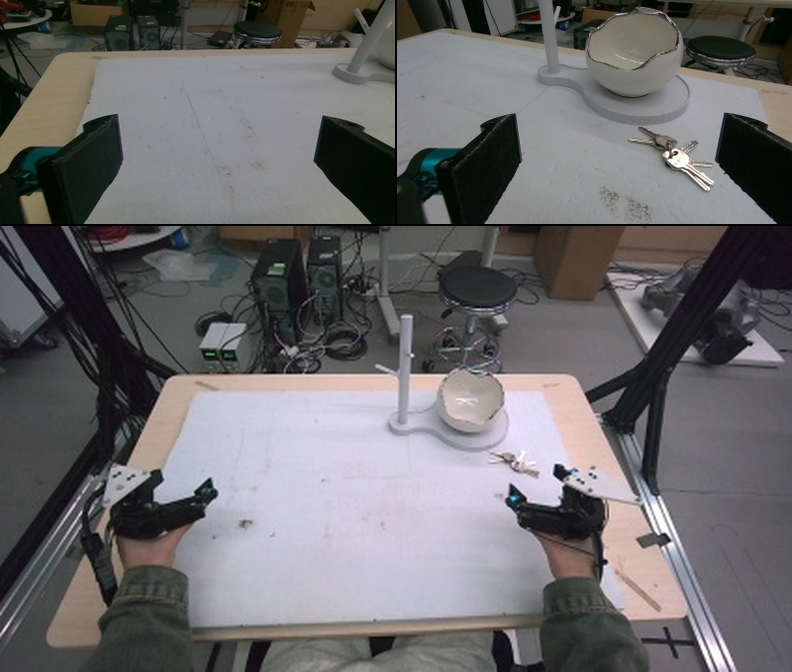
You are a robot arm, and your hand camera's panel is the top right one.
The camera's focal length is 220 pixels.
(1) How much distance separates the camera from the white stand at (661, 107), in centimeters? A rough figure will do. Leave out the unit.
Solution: 30
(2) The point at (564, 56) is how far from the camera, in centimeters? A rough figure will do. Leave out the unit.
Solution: 46
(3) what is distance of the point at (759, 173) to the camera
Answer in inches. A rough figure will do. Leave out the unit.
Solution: 3
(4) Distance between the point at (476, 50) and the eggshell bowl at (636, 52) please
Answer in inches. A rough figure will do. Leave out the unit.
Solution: 15
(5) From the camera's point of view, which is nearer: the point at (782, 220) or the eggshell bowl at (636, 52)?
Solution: point at (782, 220)
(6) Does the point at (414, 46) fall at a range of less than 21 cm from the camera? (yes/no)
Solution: no
